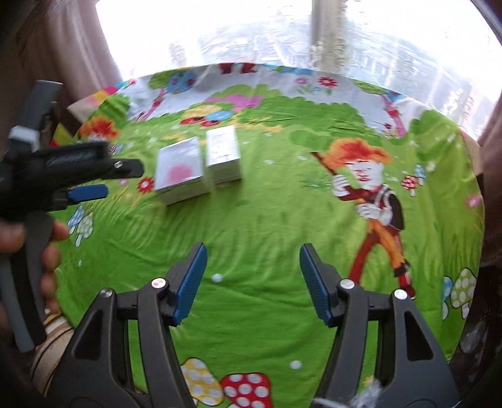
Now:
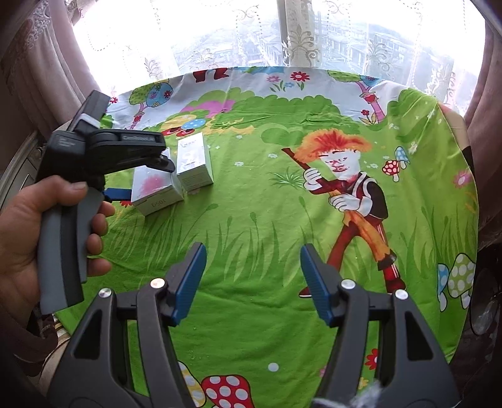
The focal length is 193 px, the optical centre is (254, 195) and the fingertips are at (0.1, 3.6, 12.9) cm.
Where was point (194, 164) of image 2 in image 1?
[227, 157]
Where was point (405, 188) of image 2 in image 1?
[420, 203]
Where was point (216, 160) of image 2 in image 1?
[245, 156]
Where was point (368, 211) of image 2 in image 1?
[388, 221]
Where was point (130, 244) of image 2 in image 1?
[149, 234]
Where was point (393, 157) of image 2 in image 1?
[411, 173]
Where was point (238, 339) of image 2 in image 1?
[263, 338]
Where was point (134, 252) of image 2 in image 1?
[152, 242]
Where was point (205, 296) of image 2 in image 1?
[232, 293]
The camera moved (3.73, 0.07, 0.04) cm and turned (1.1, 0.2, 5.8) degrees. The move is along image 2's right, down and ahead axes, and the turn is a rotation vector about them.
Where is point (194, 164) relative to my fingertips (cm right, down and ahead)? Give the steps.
In image 1: (227, 157)
Lens distortion: too large to triangulate
Estimated depth ≈ 23.6 cm
Right of the camera ≈ -7.7 cm
Down from the camera ≈ -3.9 cm
Offset = (right, down, depth) - fingertips = (-7.7, -3.9, 23.6) - (0.1, 3.6, 12.9) = (-7.8, -7.5, 10.7) cm
Is that point where the fingertips would close? no
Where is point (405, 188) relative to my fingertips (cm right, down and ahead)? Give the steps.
In image 1: (420, 203)
Lens distortion: too large to triangulate
Estimated depth ≈ 20.2 cm
Right of the camera ≈ 20.4 cm
Down from the camera ≈ -0.9 cm
Offset = (right, down, depth) - fingertips = (20.4, -0.9, 20.2) - (0.1, 3.6, 12.9) = (20.3, -4.5, 7.3) cm
Is that point where the fingertips would close? no
